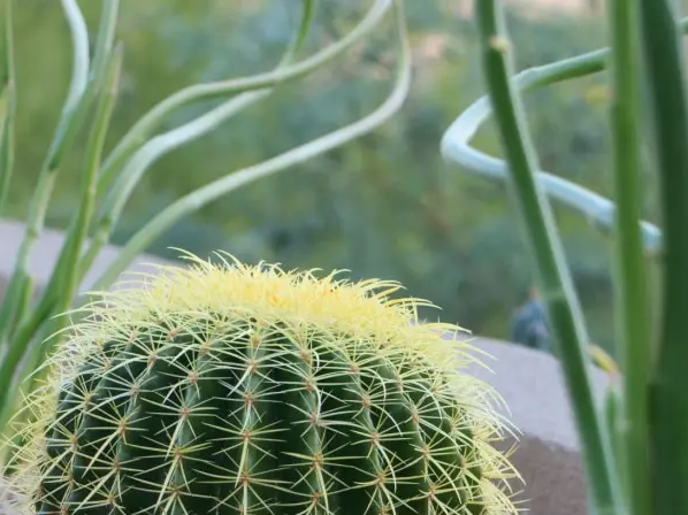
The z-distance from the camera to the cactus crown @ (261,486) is 164 centimetres.
